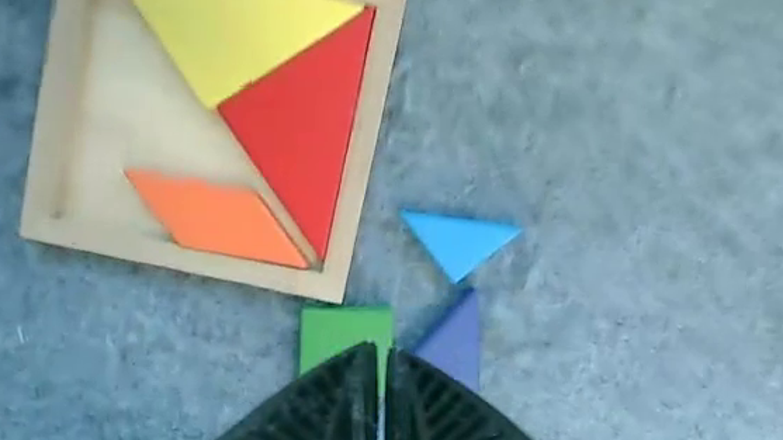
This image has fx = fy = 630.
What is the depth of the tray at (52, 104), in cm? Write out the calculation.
True span ≈ 12.1 cm
Edges: (42, 70), (376, 141)
Span in pixels = √((376 - 42)² + (141 - 70)²) = 341 px
Distance = focal length × true span / span in pixels = 630 × 12.1 / 341 = 22.4 cm
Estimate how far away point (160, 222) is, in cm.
24.0
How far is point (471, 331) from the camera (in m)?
0.246
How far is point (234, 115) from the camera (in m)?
0.230
